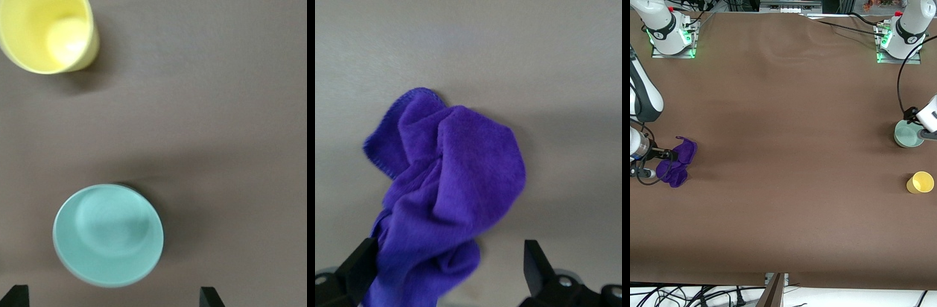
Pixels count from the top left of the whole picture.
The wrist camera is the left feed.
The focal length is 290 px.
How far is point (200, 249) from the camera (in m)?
0.356
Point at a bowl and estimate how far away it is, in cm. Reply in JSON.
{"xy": [108, 235], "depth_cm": 36.1}
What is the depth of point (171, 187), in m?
0.337
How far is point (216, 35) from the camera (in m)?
0.289
